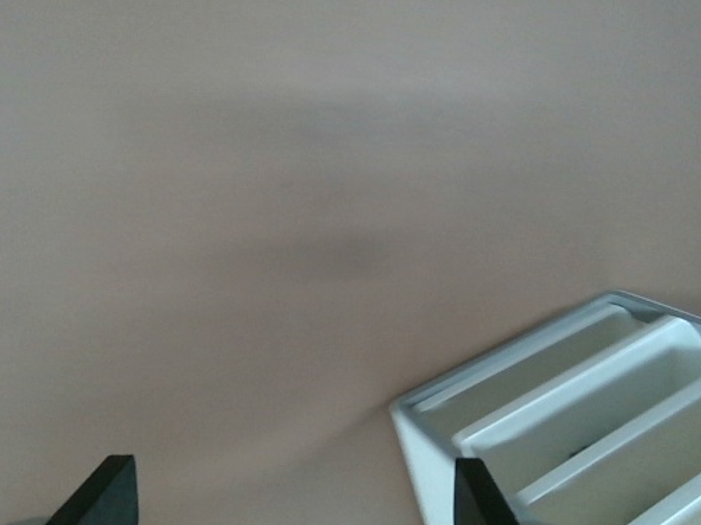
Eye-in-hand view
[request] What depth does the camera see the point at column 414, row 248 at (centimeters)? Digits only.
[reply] 47.4
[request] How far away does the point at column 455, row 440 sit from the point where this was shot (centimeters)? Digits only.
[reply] 43.7
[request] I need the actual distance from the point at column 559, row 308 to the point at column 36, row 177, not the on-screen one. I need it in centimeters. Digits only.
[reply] 48.7
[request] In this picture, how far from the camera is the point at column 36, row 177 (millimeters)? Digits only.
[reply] 340
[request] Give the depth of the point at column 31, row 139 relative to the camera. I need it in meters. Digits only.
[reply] 0.333
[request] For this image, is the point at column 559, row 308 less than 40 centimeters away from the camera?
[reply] no
